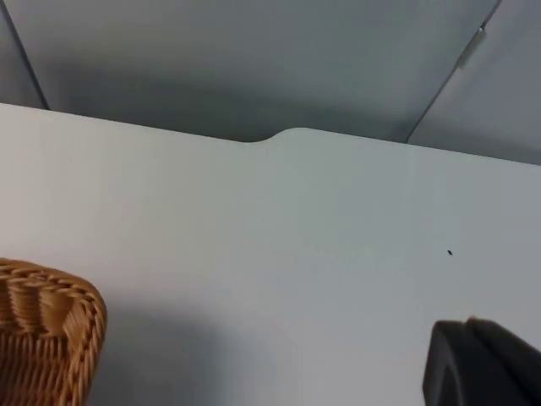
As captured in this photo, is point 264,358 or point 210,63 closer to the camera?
point 264,358

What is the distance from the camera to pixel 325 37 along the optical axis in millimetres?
461

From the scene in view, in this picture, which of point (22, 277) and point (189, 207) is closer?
point (22, 277)

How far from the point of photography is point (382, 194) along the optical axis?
1.682ft

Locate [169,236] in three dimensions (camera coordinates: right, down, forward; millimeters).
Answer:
(-90, 17, 464)

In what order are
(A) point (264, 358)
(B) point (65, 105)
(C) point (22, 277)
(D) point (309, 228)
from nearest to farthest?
1. (C) point (22, 277)
2. (A) point (264, 358)
3. (D) point (309, 228)
4. (B) point (65, 105)

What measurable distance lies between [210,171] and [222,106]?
0.305 ft

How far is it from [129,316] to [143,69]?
243 millimetres

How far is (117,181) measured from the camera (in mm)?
482

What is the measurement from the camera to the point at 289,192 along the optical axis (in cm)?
50.0

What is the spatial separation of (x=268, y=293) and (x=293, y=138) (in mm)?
169

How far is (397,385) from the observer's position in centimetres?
43.3

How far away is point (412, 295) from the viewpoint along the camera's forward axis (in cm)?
46.9

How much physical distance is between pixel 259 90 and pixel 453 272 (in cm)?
26.1

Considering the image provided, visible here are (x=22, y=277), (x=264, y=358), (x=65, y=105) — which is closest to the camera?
(x=22, y=277)

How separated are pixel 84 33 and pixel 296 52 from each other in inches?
7.62

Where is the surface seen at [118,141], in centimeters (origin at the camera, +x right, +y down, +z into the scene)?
(-14.6, -7.4, 50.1)

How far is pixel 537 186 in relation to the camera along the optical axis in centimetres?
54.1

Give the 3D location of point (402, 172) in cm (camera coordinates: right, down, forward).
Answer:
(13.6, -4.6, 52.7)

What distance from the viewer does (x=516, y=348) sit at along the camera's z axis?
10.4cm

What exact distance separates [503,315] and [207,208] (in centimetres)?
28.8

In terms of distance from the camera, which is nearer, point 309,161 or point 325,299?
point 325,299

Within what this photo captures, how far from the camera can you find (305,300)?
45.4 cm
